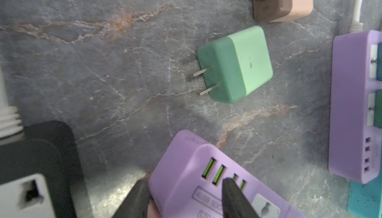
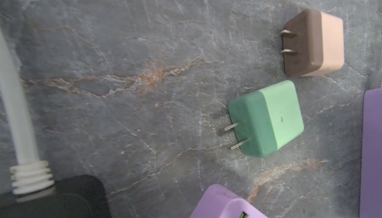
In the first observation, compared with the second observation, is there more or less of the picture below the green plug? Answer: more
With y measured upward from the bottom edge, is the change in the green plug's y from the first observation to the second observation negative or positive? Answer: negative
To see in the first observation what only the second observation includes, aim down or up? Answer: up
